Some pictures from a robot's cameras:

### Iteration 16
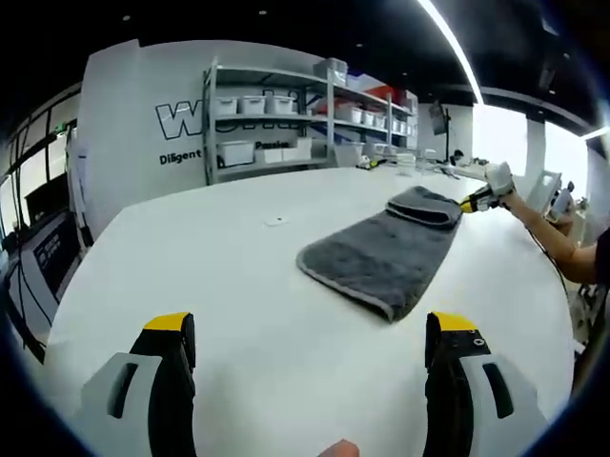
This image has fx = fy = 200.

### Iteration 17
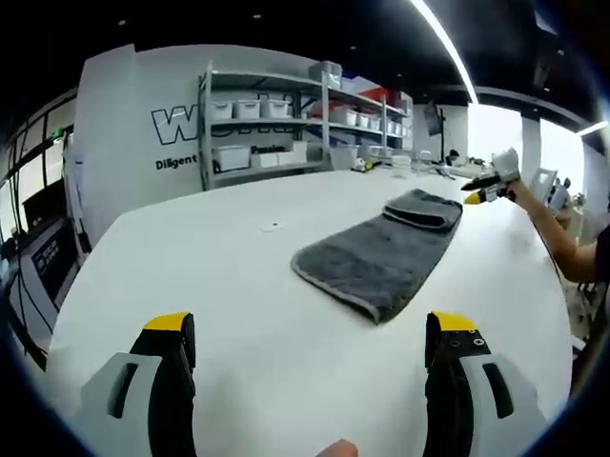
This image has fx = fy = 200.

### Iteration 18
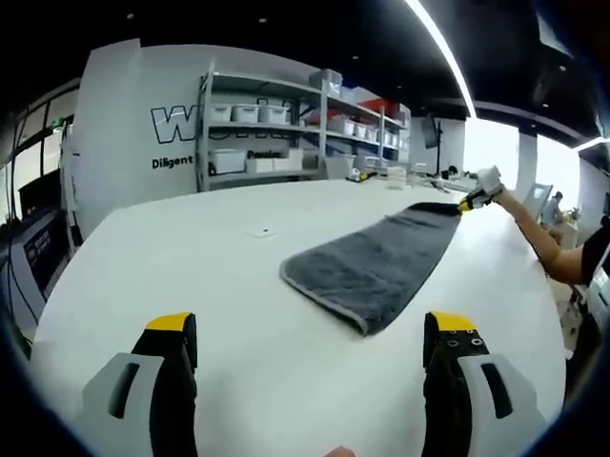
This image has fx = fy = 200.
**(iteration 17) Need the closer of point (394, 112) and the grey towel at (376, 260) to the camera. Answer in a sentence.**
The nearer one is the grey towel at (376, 260).

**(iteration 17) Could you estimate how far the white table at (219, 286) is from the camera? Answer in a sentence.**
It's roughly 9.2 inches from the lens.

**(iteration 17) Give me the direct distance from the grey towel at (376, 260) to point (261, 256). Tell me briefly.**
Straight line: 6.8 inches.

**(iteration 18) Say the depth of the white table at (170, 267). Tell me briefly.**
Around 10.1 inches.

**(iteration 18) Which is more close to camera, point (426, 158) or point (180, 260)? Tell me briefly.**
Point (180, 260).

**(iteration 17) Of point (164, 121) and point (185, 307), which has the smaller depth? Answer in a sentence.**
That's point (185, 307).

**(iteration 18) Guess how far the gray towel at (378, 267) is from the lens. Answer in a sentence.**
That's 11.1 inches.

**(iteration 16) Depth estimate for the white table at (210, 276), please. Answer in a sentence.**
It's about 9.3 inches away.

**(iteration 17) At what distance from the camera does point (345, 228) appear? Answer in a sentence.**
That's 15.5 inches.

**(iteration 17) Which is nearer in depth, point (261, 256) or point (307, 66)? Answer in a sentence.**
That's point (261, 256).

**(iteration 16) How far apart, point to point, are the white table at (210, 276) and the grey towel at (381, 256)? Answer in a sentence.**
I'd say 9.3 inches.

